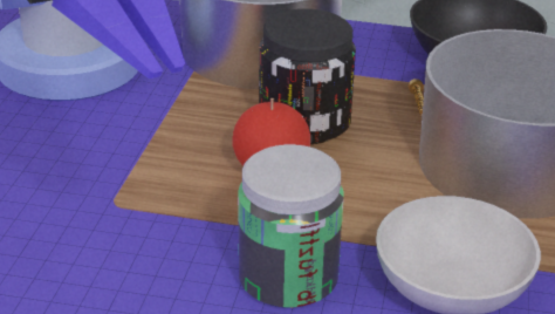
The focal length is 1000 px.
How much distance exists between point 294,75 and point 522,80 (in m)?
0.229

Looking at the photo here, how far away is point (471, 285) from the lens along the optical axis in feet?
2.510

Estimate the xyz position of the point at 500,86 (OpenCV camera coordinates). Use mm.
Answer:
(215, -68, 958)

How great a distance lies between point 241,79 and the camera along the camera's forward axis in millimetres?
1012

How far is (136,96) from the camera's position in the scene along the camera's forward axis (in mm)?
1002

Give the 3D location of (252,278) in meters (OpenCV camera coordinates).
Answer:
(-0.018, 0.089, 0.741)

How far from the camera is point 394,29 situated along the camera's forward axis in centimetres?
113.7

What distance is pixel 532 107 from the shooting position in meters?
0.961

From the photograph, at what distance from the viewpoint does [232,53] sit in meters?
0.998

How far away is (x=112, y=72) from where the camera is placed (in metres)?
0.995

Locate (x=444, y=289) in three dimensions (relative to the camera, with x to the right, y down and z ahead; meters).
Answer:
(0.127, 0.102, 0.760)

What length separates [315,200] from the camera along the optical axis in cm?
69.6

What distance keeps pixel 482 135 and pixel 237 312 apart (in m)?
0.246

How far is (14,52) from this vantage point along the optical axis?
999 millimetres
